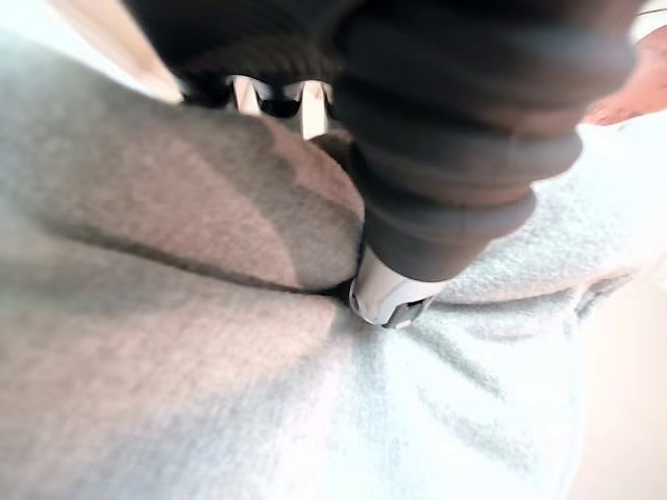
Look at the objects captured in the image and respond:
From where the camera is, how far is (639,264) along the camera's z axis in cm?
10.5

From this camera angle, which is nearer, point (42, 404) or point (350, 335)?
point (42, 404)

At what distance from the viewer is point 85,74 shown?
0.065m

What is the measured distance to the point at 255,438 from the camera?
80mm

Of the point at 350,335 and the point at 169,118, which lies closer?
the point at 169,118

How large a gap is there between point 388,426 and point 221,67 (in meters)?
0.107

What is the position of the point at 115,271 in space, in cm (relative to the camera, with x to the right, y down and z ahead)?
(-5.1, 0.3, 7.1)

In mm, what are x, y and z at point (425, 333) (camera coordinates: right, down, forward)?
(28, 26, 107)

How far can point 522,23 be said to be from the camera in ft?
0.133

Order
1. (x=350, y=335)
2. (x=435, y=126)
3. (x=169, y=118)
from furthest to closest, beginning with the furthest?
(x=350, y=335)
(x=169, y=118)
(x=435, y=126)

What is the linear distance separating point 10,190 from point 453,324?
120 mm

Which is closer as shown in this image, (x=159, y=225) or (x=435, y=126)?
(x=435, y=126)

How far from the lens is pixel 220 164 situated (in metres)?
0.076

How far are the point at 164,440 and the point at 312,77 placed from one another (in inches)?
3.43

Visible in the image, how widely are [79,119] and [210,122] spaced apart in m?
0.025

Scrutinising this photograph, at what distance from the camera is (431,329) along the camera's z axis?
10.7 centimetres

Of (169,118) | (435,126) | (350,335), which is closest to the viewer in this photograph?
(435,126)

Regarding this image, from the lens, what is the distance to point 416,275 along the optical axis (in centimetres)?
7.2

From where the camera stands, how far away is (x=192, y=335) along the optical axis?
7.3cm

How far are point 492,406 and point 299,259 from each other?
82 millimetres

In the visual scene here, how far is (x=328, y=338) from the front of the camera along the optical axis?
0.087 m

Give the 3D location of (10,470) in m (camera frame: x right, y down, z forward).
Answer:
(-0.058, 0.037, 0.053)

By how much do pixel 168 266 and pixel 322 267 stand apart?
0.122 feet
